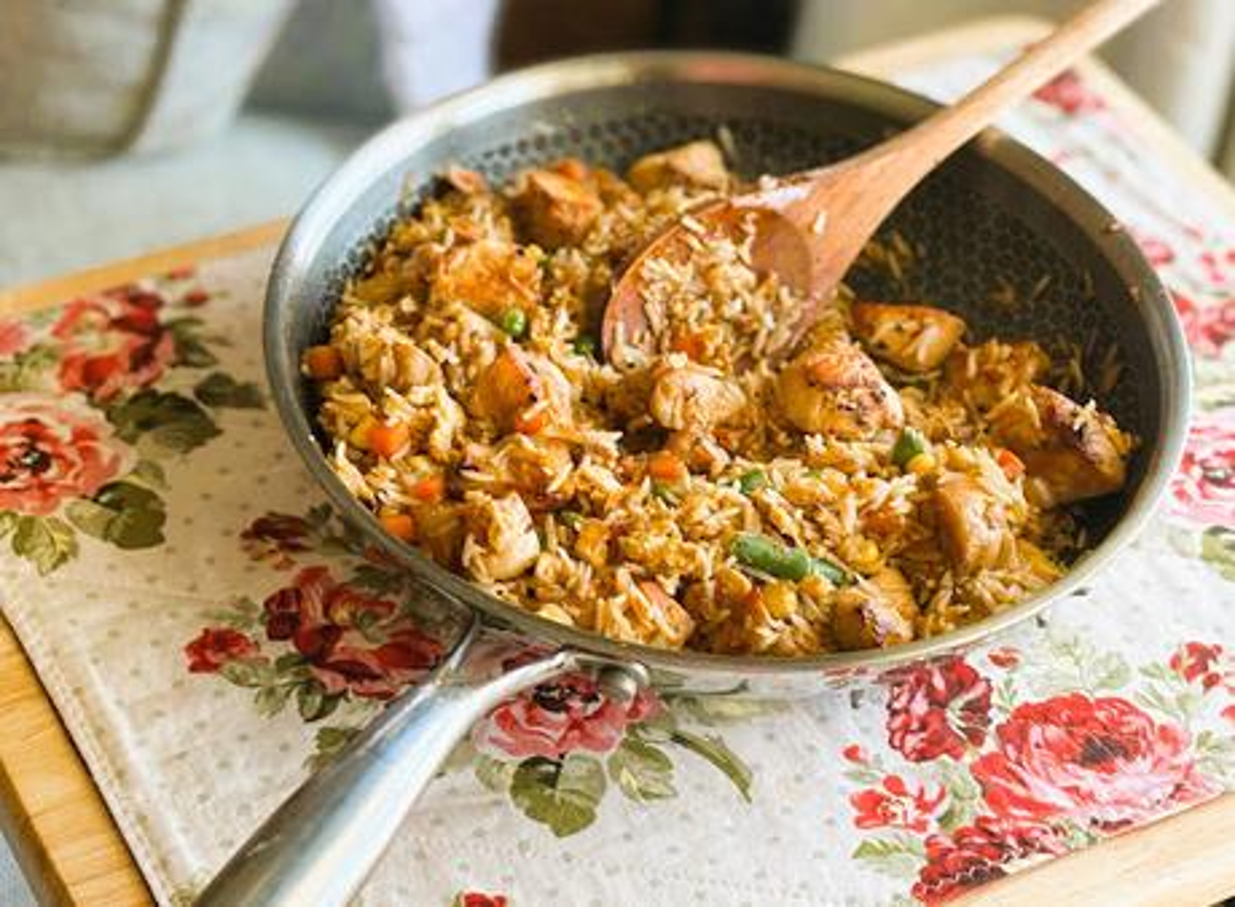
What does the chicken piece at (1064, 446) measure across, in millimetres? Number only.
31
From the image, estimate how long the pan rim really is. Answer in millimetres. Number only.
275
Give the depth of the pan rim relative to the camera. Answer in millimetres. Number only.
918
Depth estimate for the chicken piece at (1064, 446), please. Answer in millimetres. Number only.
816
